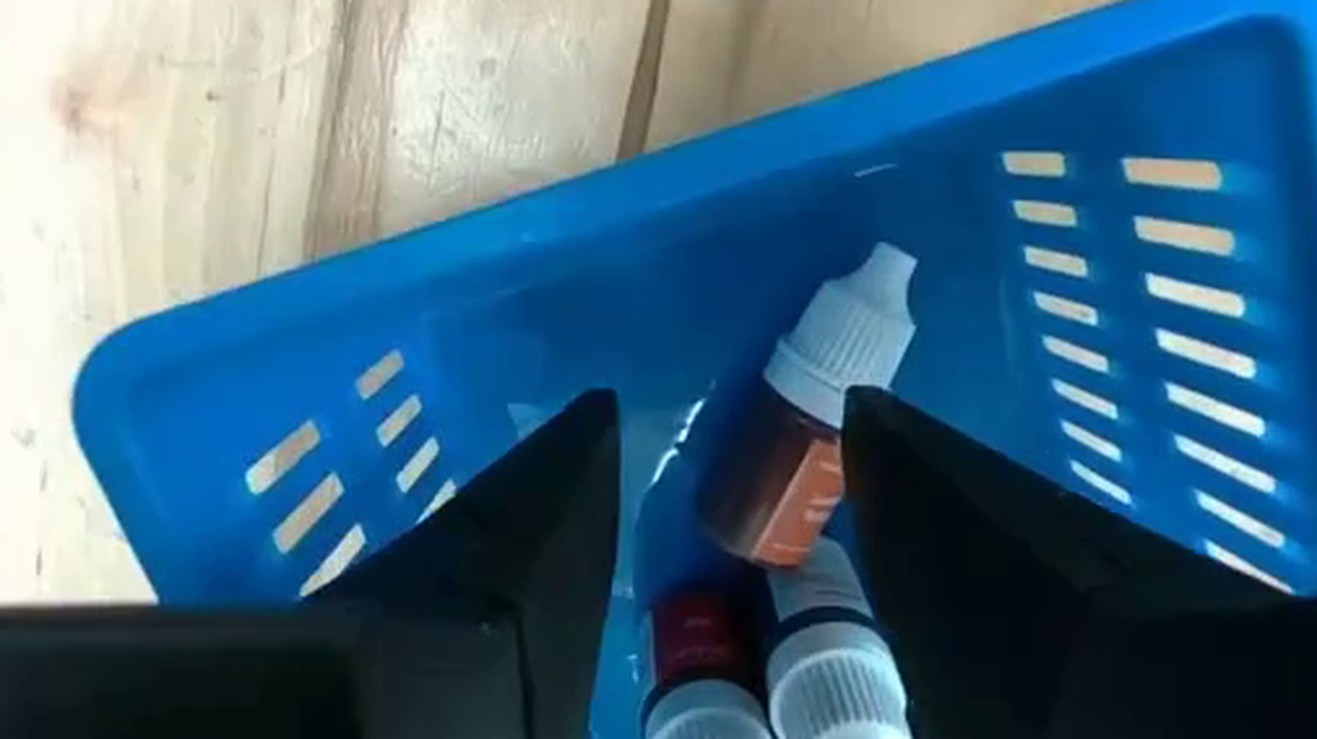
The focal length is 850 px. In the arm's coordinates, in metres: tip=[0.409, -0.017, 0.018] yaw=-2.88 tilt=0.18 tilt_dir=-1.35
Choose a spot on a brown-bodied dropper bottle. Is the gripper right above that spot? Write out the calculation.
Brown-bodied dropper bottle: pixel (800, 438)
Spot straight below the gripper: (739, 403)
Gap right in the picture ≈ 0.007 m
Gap up in the picture ≈ -0.003 m
Picture right, in the arm's axes = (cos(yaw), sin(yaw)) = (cos(-2.88), sin(-2.88)) = (-0.966, -0.259)
Picture up, in the arm's axes = (-sin(yaw), cos(yaw)) = (0.259, -0.966)
Move = gap right × picture right + gap up × picture up = 0.007 × (-0.966, -0.259) + (-0.003) × (0.259, -0.966) = (-0.008, 0.001) m
Goal = tip + move = (0.409, -0.017) + (-0.008, 0.001) = (0.401, -0.016) m
Length of the move = √((-0.008)² + 0.001²) = 0.008 m
Lined up (within 0.02 m)? 0.008 < 0.02, so yes
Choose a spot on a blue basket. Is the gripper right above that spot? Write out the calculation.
Blue basket: pixel (1143, 271)
Spot straight below the gripper: (739, 403)
Gap right in the picture ≈ 0.043 m
Gap up in the picture ≈ 0.023 m
Picture right, in the arm's axes = (cos(yaw), sin(yaw)) = (cos(-2.88), sin(-2.88)) = (-0.966, -0.259)
Picture up, in the arm's axes = (-sin(yaw), cos(yaw)) = (0.259, -0.966)
Move = gap right × picture right + gap up × picture up = 0.043 × (-0.966, -0.259) + 0.023 × (0.259, -0.966) = (-0.036, -0.033) m
Goal = tip + move = (0.409, -0.017) + (-0.036, -0.033) = (0.373, -0.050) m
Length of the move = √((-0.036)² + (-0.033)²) = 0.049 m
Lined up (within 0.02 m)? 0.049 ≥ 0.02, so no
